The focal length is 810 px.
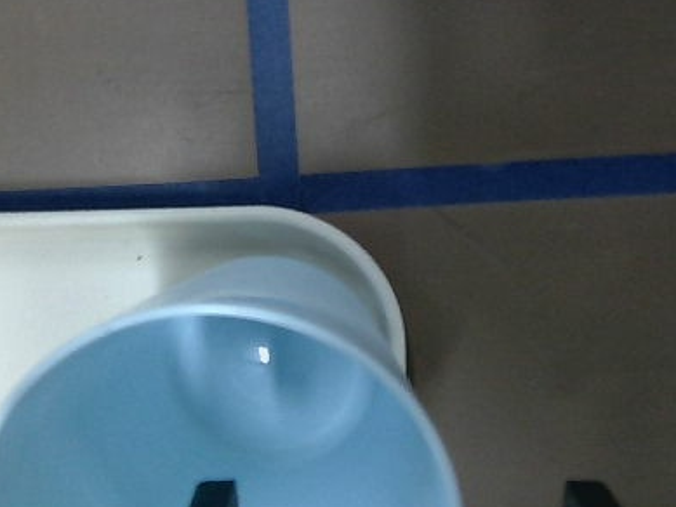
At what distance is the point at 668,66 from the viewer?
0.191 meters

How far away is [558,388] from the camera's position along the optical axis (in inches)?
8.20

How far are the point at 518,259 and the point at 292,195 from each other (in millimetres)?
59

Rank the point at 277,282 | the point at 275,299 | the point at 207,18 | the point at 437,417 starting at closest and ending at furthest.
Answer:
the point at 275,299 → the point at 277,282 → the point at 207,18 → the point at 437,417

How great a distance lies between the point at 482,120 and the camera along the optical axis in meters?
0.194

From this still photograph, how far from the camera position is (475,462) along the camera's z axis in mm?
213

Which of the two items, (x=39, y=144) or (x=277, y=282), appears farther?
(x=39, y=144)

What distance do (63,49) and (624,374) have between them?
16.1cm

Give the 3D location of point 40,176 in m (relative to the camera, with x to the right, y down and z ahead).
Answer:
(-0.073, -0.019, 0.199)

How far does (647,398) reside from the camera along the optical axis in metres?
0.208

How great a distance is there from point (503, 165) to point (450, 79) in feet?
0.081

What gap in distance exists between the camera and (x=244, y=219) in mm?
196

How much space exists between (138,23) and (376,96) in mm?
59

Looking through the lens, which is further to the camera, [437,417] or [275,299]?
[437,417]

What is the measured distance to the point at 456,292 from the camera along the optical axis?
0.668 ft

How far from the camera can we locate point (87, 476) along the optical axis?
0.527 ft

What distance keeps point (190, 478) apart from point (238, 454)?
17 mm

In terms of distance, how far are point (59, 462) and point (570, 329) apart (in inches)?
4.91

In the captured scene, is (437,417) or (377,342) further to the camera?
(437,417)

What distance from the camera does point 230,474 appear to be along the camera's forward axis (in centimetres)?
20.0

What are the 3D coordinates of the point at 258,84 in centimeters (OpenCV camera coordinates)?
(-1.9, -4.1, 19.3)

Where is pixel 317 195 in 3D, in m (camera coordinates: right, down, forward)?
(-0.005, -0.014, 0.199)

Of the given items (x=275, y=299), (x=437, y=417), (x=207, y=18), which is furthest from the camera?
(x=437, y=417)
